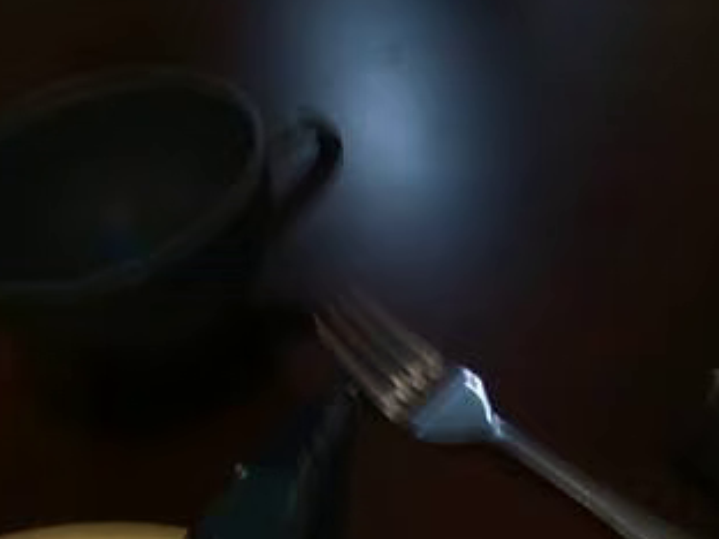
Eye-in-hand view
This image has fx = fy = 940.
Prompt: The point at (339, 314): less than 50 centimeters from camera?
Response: Yes.

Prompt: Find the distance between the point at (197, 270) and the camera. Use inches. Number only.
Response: 9.6

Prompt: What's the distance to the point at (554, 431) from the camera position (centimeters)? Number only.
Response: 24.6

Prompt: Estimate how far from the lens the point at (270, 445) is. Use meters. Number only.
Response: 0.093

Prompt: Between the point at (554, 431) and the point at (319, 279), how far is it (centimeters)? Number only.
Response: 9.3

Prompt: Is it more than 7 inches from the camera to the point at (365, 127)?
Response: Yes.

